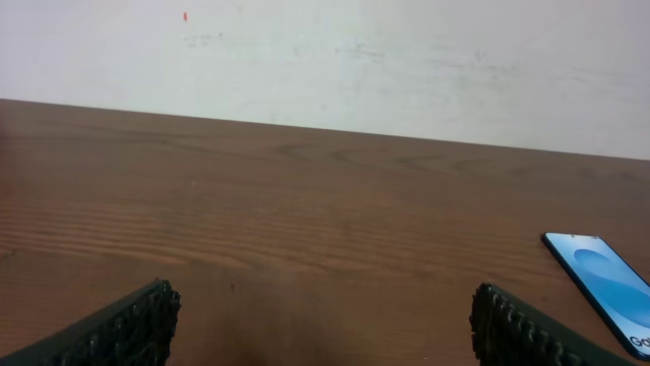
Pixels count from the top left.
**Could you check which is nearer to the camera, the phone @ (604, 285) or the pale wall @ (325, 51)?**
The closer one is the phone.

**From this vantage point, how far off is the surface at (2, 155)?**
42.2cm.

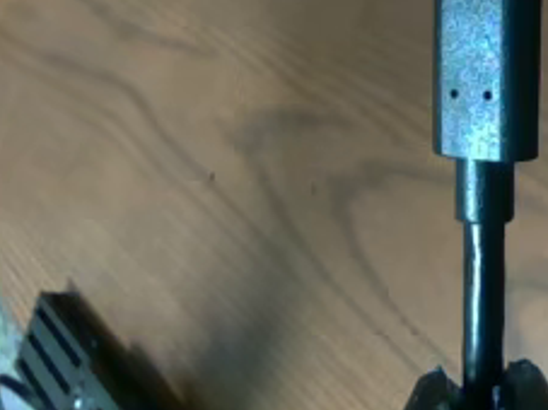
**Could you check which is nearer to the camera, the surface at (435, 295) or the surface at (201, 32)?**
The closer one is the surface at (435, 295).

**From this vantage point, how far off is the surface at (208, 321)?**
47.4cm.

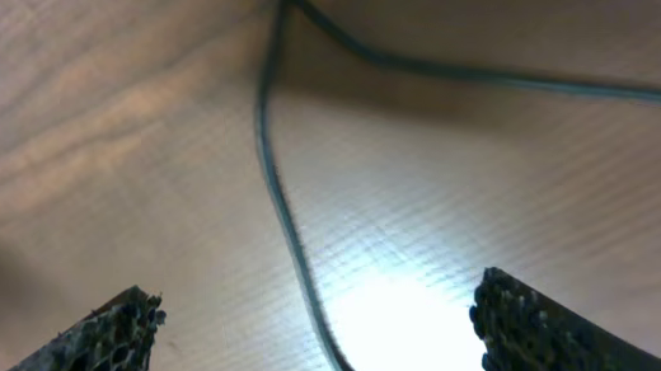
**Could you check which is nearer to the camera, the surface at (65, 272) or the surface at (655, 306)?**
The closer one is the surface at (655, 306).

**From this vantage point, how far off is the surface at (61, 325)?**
21.2cm.

